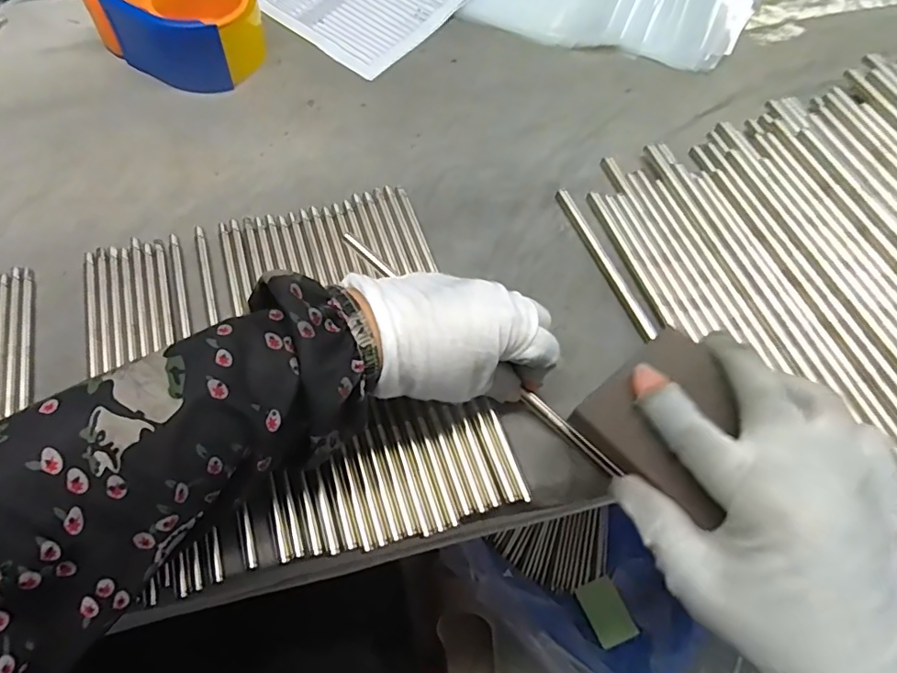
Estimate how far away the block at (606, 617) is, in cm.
88.9
